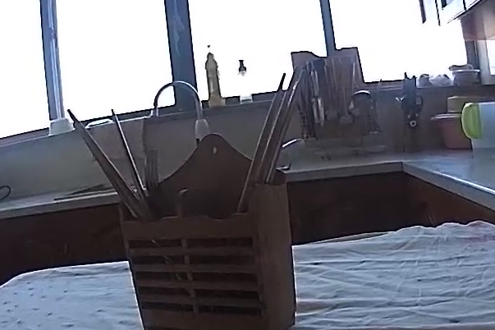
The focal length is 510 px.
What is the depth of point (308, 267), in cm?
65.3
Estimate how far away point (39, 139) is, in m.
2.117
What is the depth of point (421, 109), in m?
1.836
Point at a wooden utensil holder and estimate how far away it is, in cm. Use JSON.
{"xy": [204, 273], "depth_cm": 44.8}
